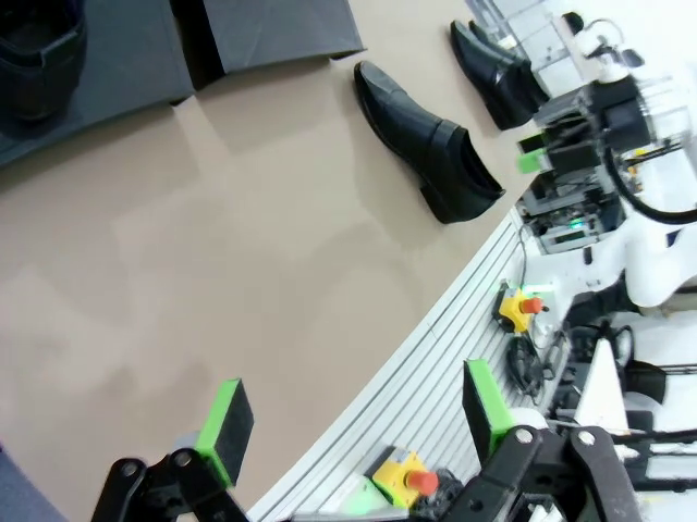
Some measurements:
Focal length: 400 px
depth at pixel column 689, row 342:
205.5 cm.
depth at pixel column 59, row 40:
14.8 cm.
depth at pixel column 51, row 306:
25.5 cm.
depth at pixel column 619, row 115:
35.0 cm.
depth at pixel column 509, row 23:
304.8 cm.
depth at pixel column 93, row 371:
26.9 cm.
